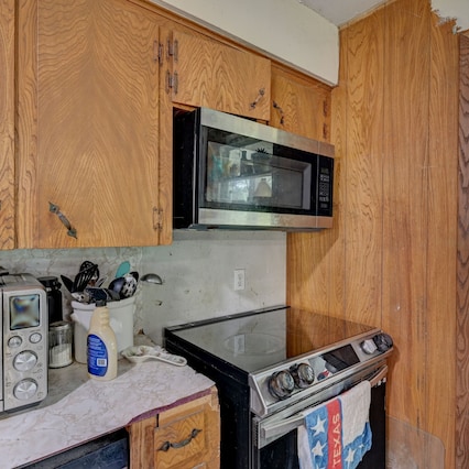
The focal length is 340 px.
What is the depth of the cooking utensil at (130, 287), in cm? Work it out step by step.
Edges: (130, 273), (125, 298)
Actual span: about 9.8 cm
Apparent span = sqrt((130 - 125)^2 + (298 - 273)^2) = 25 px
Distance from the camera = focal length * actual span / apparent span = 340 * 9.8 / 25 = 133.3 cm
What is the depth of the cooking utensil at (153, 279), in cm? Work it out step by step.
Edges: (140, 277), (163, 283)
Actual span: about 10.1 cm
Apparent span = sqrt((163 - 140)^2 + (283 - 277)^2) = 24 px
Distance from the camera = focal length * actual span / apparent span = 340 * 10.1 / 24 = 143.1 cm
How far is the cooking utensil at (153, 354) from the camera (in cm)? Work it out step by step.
Edges: (120, 354), (185, 358)
Actual span: about 22.9 cm
Apparent span = sqrt((185 - 120)^2 + (358 - 354)^2) = 65 px
Distance from the camera = focal length * actual span / apparent span = 340 * 22.9 / 65 = 119.8 cm
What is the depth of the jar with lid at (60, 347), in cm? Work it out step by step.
Edges: (60, 321), (59, 368)
Actual span: about 15.9 cm
Apparent span = sqrt((60 - 59)^2 + (368 - 321)^2) = 47 px
Distance from the camera = focal length * actual span / apparent span = 340 * 15.9 / 47 = 115.0 cm
